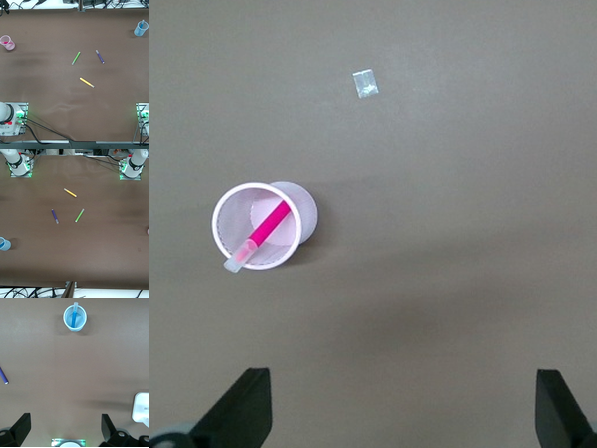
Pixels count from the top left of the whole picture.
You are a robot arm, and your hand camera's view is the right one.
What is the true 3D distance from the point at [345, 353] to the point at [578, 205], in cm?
35.1 cm
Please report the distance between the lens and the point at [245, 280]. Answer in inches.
23.1 in
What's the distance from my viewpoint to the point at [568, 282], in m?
0.549 m
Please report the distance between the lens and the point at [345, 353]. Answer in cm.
59.1 cm
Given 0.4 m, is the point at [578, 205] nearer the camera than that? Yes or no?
no
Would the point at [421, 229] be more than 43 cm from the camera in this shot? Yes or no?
yes
